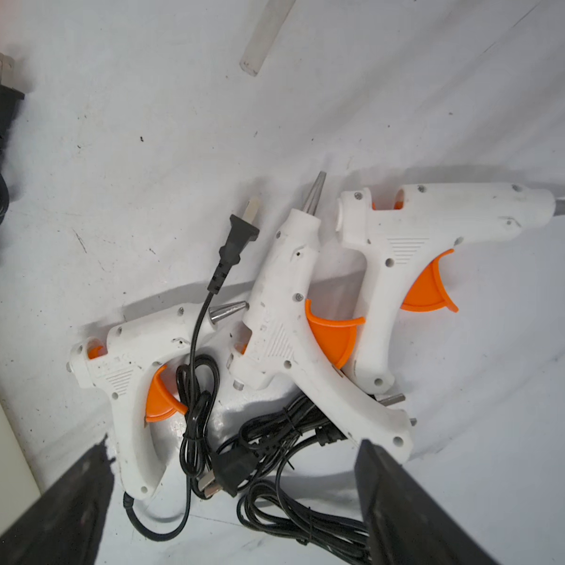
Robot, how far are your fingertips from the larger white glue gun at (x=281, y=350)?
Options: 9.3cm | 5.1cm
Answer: 9.3cm
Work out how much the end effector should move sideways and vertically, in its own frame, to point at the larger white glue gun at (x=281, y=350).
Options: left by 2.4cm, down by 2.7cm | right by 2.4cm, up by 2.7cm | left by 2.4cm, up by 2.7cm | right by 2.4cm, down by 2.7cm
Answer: right by 2.4cm, down by 2.7cm
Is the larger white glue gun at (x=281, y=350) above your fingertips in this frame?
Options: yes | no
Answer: yes
